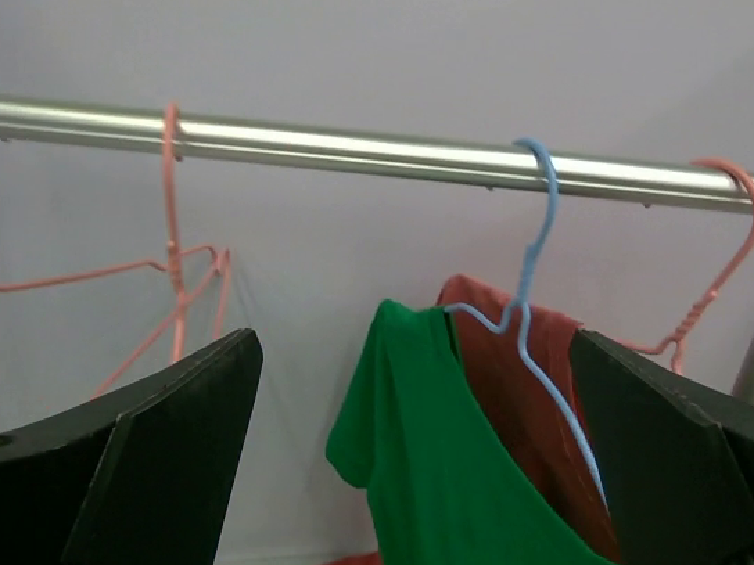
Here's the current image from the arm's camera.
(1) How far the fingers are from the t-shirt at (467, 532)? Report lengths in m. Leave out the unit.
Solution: 0.252
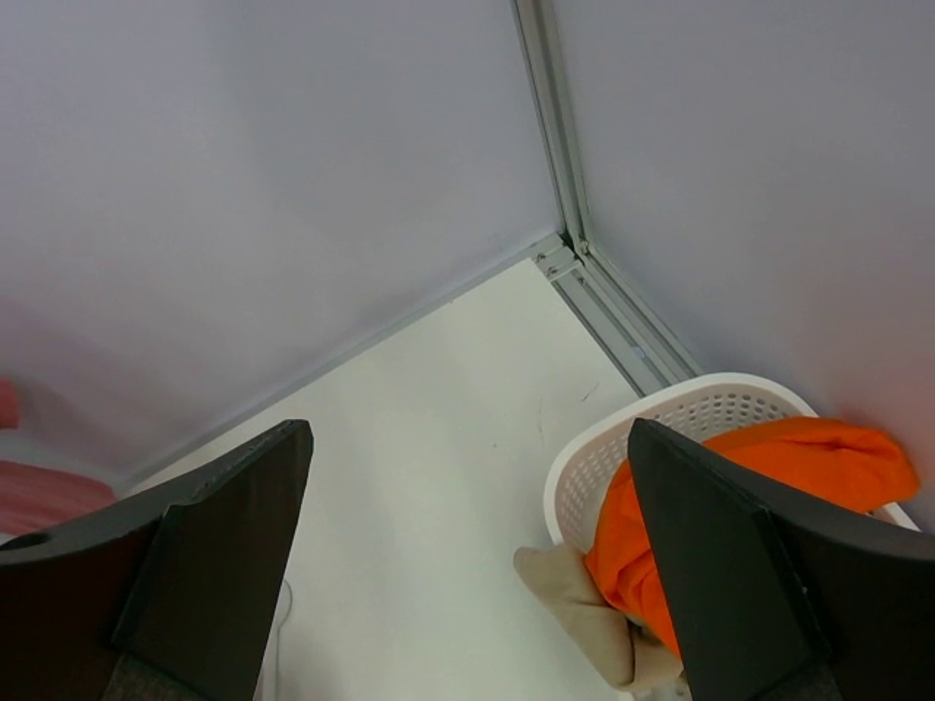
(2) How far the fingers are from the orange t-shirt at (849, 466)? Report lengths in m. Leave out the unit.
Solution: 0.360
